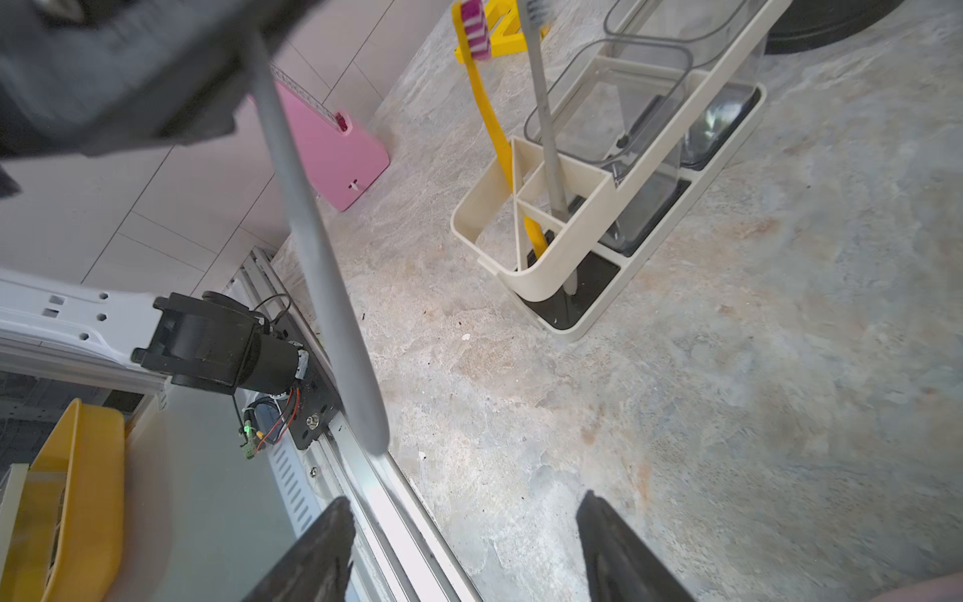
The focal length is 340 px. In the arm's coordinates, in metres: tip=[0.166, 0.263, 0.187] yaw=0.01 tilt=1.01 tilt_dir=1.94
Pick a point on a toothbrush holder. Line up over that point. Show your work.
Toothbrush holder: at (553, 256)
Going straight down, the gripper lands at: (595, 503)
Offset right in the picture: about 0.017 m (as if seen from straight overhead; perspective puts the point's pixel left of the landing spot)
Offset up in the picture: about 0.116 m
Picture right, in the arm's axes = (cos(yaw), sin(yaw)) = (cos(0.01), sin(0.01)) = (1.000, 0.010)
Picture up, in the arm's axes = (-sin(yaw), cos(yaw)) = (-0.010, 1.000)
Move = offset right * picture right + offset up * picture up = 0.017 * (1.000, 0.010) + 0.116 * (-0.010, 1.000) = (0.016, 0.116) m
New position = tip + move = (0.166, 0.263) + (0.016, 0.116) = (0.182, 0.379) m
Distance to move = sqrt(0.016^2 + 0.116^2) = 0.117 m
Lined up to begin with (within 0.02 m)? 0.117 >= 0.02, so no
